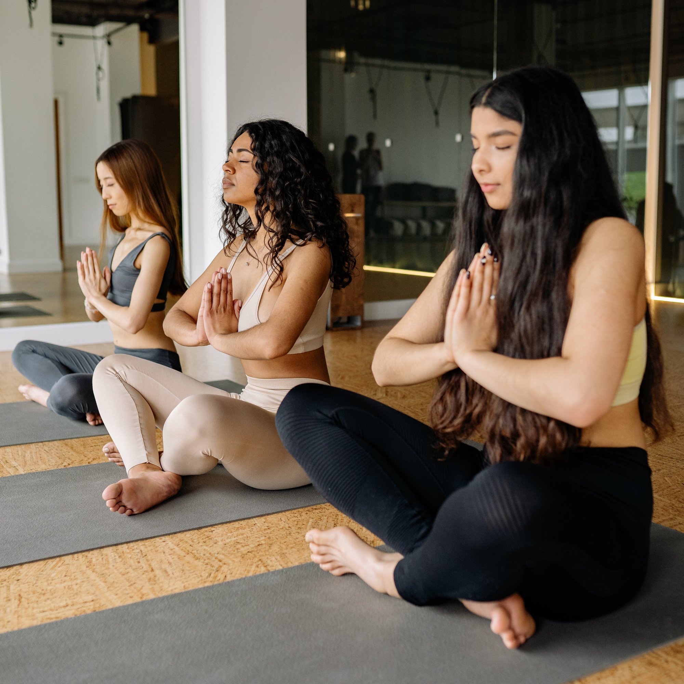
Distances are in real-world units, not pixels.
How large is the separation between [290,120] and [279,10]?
69cm

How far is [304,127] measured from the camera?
5312 mm

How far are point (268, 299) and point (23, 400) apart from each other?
1.71 meters

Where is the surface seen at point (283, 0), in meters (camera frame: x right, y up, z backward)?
(-0.38, 2.21, -5.05)

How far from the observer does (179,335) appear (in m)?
2.12

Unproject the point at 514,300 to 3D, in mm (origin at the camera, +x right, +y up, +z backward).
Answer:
(291, 70, -1318)

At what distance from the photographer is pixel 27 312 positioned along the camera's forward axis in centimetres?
471

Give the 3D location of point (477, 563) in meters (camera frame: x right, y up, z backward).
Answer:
(0.21, -0.34, -1.20)

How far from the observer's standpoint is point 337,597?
1.50 metres

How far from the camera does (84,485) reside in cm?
218

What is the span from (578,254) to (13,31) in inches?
163

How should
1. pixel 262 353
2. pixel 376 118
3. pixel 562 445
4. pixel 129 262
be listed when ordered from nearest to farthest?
pixel 562 445
pixel 262 353
pixel 129 262
pixel 376 118

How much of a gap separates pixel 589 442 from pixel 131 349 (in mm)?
1818

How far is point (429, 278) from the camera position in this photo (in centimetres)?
612

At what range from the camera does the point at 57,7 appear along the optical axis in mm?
4445

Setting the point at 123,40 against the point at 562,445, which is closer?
the point at 562,445

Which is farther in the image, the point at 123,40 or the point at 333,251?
the point at 123,40

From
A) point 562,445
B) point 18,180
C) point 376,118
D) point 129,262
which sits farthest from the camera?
point 376,118

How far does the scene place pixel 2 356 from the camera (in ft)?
14.3

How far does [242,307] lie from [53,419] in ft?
3.98

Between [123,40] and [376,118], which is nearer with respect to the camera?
[123,40]

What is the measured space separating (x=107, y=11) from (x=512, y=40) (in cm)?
330

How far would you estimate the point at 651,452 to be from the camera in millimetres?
2477
